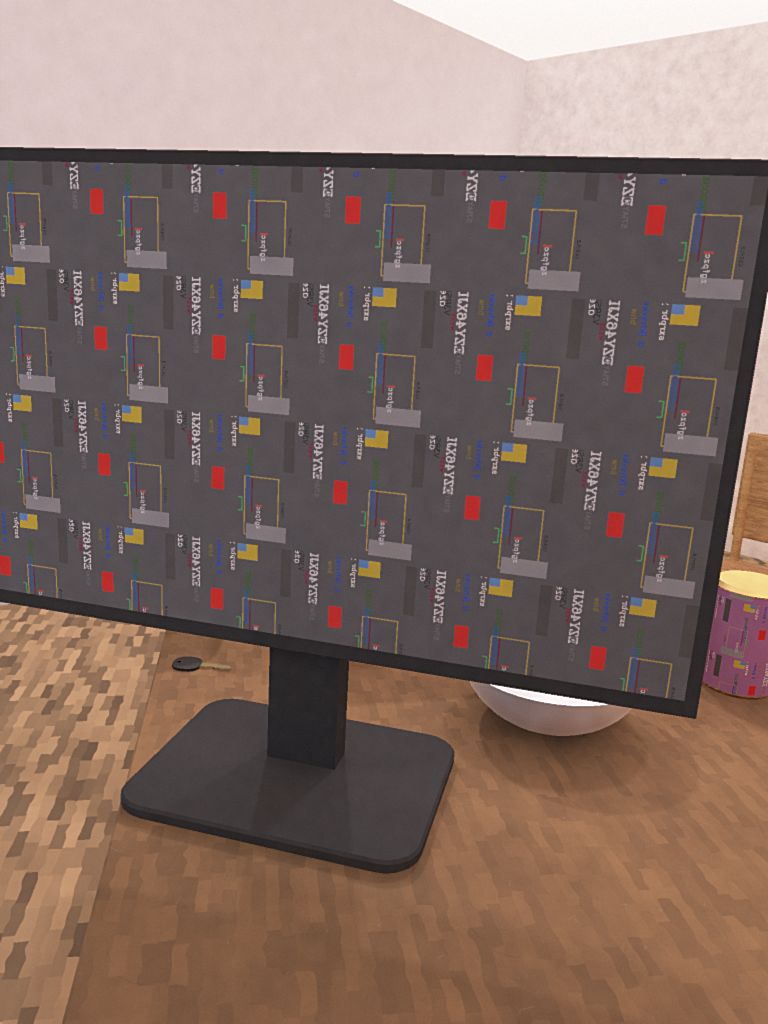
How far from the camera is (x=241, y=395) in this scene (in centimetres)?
56.6

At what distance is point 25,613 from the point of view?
9.785ft

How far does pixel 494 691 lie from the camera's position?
68.8cm

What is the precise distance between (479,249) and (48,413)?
334 mm

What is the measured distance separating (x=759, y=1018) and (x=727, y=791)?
225mm

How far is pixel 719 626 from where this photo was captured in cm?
80.5

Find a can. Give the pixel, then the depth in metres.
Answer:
(739, 637), 0.791 metres

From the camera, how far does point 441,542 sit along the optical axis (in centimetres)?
55.3

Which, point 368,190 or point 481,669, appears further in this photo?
point 481,669

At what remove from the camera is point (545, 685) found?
0.558m

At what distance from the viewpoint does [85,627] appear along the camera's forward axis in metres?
2.893

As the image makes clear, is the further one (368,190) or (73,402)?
(73,402)

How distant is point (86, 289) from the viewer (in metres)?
0.578

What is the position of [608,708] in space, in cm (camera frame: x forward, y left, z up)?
(67.0, -18.2, -15.9)

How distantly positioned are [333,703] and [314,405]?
22.2 centimetres

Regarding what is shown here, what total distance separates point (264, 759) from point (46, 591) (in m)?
0.215

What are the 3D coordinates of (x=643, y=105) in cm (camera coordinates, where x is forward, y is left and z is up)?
(424.4, -133.0, 208.4)

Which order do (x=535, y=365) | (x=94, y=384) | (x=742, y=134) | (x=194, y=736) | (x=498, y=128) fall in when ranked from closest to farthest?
(x=535, y=365) < (x=94, y=384) < (x=194, y=736) < (x=742, y=134) < (x=498, y=128)

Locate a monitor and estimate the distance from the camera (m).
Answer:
(375, 442), 0.549 m
